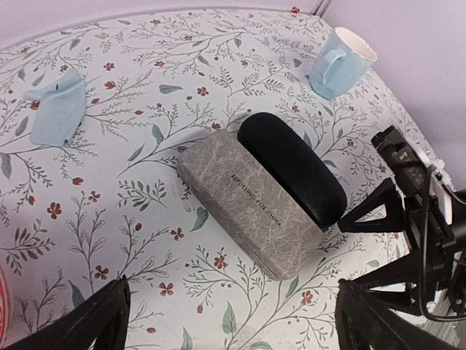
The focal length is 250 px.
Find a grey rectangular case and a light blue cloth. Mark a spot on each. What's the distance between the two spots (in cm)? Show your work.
Grey rectangular case: at (264, 220), depth ≈ 22.6 cm
Light blue cloth: at (62, 107), depth ≈ 24.3 cm
Offset across the image ≈ 26.2 cm
Depth offset = 24.3 - 22.6 = 1.7 cm
Straight-line distance = √(offset across the image² + depth offset²) = √(26.2² + 1.7²) = 26.3 cm
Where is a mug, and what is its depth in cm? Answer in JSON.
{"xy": [345, 57], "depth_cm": 31.0}
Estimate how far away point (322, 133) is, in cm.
35.6
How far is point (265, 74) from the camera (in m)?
0.382
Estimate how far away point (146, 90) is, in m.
0.301
